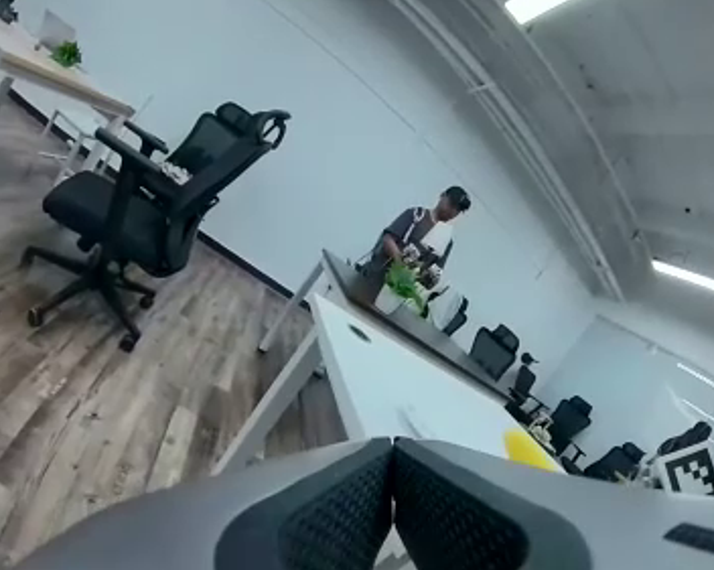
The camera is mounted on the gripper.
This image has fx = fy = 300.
[INFO] direct distance the surface at x=587, y=435–the surface at x=349, y=106 (centimeters): 481
[INFO] measured depth of the surface at x=349, y=106 (centimeters): 274
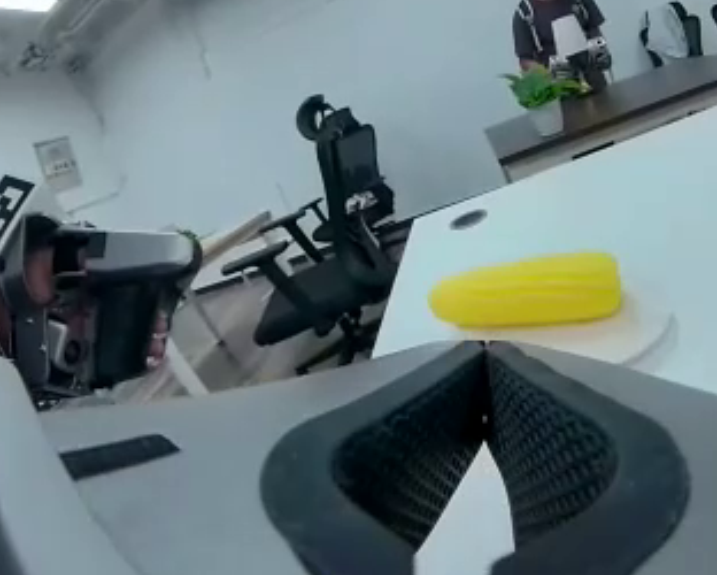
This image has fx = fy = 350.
[INFO] direct distance the surface at x=502, y=180–the surface at x=343, y=261 (centimeters): 196
[INFO] measured depth of the surface at x=221, y=187 (centimeters): 365
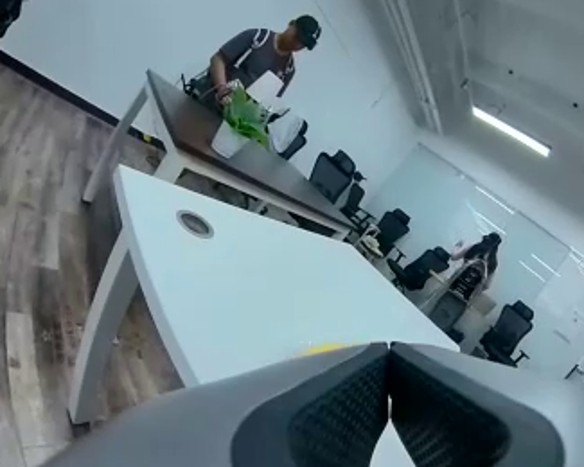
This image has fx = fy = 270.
[INFO] direct distance the surface at x=290, y=243–the surface at x=498, y=202 (centimeters): 413
[INFO] measured depth of the surface at x=581, y=369 (centimeters): 217
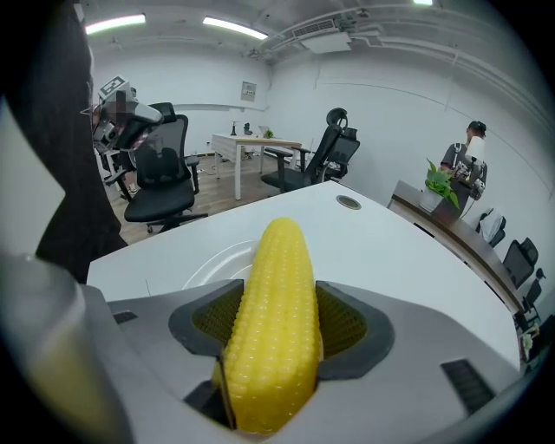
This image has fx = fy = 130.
[INFO] direct distance the surface at x=242, y=104–the surface at x=351, y=271 (centimeters): 485
[INFO] measured depth of the surface at x=211, y=138 (centimeters): 332
